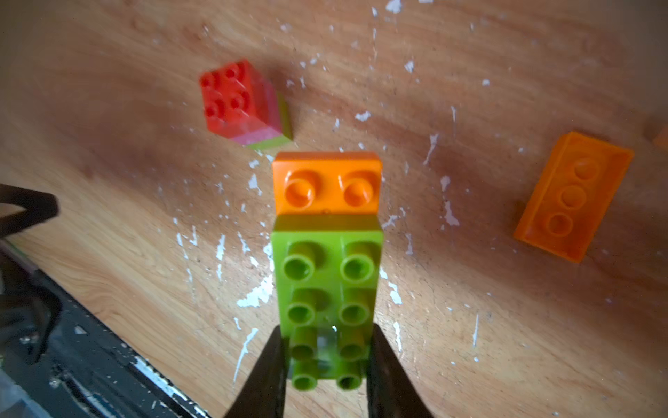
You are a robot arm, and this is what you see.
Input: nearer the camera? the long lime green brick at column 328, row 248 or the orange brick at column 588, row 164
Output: the long lime green brick
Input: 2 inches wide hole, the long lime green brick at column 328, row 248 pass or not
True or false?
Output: true
